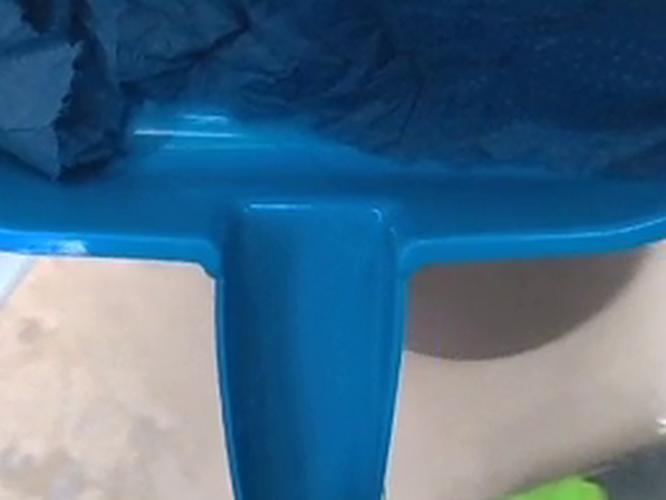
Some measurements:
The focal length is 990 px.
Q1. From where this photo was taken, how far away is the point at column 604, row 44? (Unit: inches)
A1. Approximately 4.2 inches

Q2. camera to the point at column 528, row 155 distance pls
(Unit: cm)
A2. Approximately 11.8 centimetres

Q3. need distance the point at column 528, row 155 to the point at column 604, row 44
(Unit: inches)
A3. Approximately 0.7 inches

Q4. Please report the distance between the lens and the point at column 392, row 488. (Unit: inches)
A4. Approximately 16.0 inches

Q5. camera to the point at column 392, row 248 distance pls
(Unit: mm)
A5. Approximately 110 millimetres

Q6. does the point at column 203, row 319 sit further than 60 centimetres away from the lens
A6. Nope

